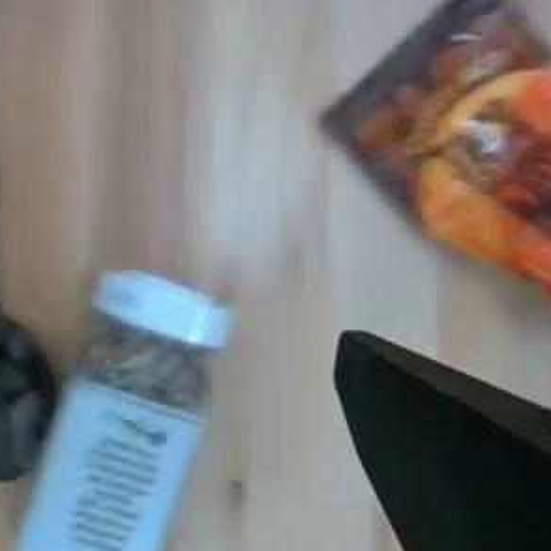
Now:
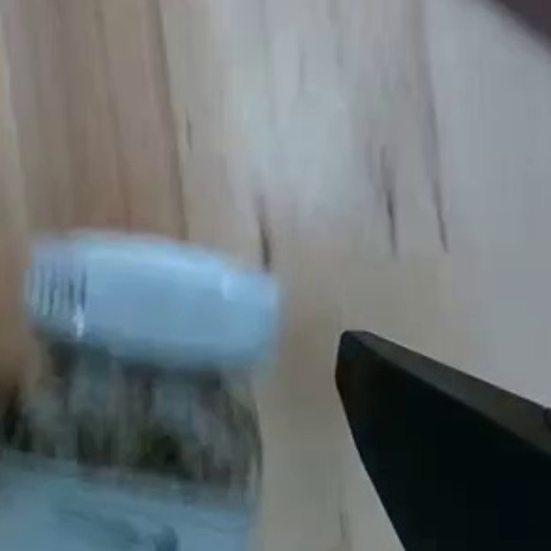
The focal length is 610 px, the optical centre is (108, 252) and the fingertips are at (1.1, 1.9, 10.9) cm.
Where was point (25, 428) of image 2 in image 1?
[90, 366]
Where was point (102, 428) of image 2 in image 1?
[131, 373]
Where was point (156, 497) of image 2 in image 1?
[155, 412]
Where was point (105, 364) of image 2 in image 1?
[139, 340]
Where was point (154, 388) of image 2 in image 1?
[161, 355]
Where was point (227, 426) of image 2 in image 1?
[195, 378]
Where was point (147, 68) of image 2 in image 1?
[172, 175]
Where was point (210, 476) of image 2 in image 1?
[183, 404]
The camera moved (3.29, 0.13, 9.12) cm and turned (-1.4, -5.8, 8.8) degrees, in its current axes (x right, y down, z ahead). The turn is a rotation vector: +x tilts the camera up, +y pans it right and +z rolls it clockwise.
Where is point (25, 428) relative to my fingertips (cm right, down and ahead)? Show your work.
Match in image 1: (90, 366)
Lens distortion: small
With the camera's turn undone = (90, 366) rotated by (1.4, 5.8, -8.8) degrees = (168, 348)
Disparity in x = 168 - 25 = 143 px
Pixels from centre = 168 - 108 = 60 px
Depth = (focal length * move right - pixels from centre * move ahead) / disparity = (610 * 3.29 - 60 * 9.12) / 143 = (2006.9 - 547.2) / 143 = 1459.7 / 143 = 10.2 cm
Right of the camera = (x - centre x) * depth / focal length = (25 - 108) * 10.2 / 610 = -1.4 cm
Down from the camera = (y - centre y) * depth / focal length = (428 - 252) * 10.2 / 610 = 2.9 cm
Offset = (right, down, depth) - fingertips = (-1.4, 2.9, 10.2) - (1.1, 1.9, 10.9) = (-2.5, 1.0, -0.7) cm
Between the fingers? maybe
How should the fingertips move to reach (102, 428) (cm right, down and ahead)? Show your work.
Match in image 1: (131, 373)
Lens distortion: small
With the camera's turn undone = (131, 373) rotated by (1.4, 5.8, -8.8) degrees = (210, 349)
Disparity in x = 210 - 102 = 108 px
Pixels from centre = 210 - 108 = 102 px
Depth = (focal length * move right - pixels from centre * move ahead) / disparity = (610 * 3.29 - 102 * 9.12) / 108 = (2006.9 - 930.24) / 108 = 1076.66 / 108 = 10.0 cm
Right of the camera = (x - centre x) * depth / focal length = (102 - 108) * 10.0 / 610 = -0.1 cm
Down from the camera = (y - centre y) * depth / focal length = (428 - 252) * 10.0 / 610 = 2.9 cm
Offset = (right, down, depth) - fingertips = (-0.1, 2.9, 10.0) - (1.1, 1.9, 10.9) = (-1.2, 1.0, -0.9) cm
Between the fingers? yes
